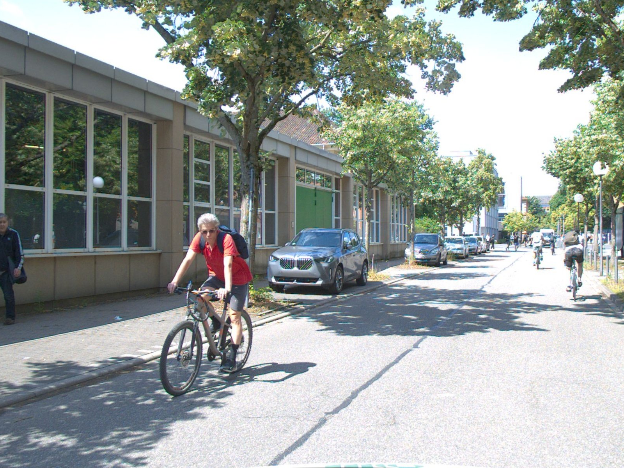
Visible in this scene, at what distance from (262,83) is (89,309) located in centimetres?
554

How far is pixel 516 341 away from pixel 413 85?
682 cm

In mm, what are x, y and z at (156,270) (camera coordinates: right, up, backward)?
(-3843, -847, -15761)

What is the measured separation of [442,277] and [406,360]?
15958mm

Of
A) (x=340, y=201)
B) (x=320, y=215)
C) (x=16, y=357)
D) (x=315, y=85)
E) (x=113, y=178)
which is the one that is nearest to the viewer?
(x=16, y=357)

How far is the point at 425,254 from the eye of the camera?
101 ft

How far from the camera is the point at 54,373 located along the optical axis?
23.6 ft

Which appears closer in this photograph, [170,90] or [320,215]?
[170,90]

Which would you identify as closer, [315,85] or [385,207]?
[315,85]

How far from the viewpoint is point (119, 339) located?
364 inches

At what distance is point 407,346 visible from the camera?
8573 mm

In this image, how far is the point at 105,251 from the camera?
14.3 metres

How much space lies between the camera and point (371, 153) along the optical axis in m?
21.1

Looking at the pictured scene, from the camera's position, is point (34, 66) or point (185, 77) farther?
point (34, 66)

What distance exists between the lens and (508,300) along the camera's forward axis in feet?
47.8

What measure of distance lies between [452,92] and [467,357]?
613cm

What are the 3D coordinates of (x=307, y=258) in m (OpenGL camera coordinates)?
(-0.10, -0.58, -15.97)

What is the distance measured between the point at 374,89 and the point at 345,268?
569cm

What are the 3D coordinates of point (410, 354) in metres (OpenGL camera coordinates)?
(1.26, -1.46, -7.97)

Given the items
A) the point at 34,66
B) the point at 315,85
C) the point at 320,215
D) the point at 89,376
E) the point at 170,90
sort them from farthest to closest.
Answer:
the point at 320,215
the point at 170,90
the point at 315,85
the point at 34,66
the point at 89,376

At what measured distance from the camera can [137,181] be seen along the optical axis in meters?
17.0

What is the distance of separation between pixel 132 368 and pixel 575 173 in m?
32.5

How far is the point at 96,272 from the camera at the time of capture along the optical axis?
45.1ft
